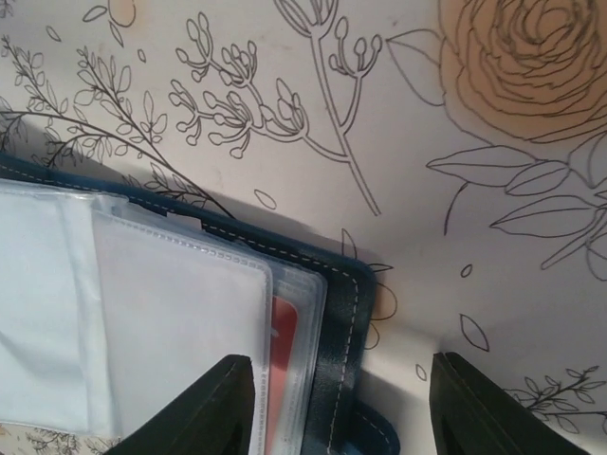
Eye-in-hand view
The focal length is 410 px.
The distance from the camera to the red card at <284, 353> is 10.1 cm.
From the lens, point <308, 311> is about 9.5 cm away.
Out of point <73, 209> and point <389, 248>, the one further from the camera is point <73, 209>.
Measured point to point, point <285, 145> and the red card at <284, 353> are 5.0 cm apart.
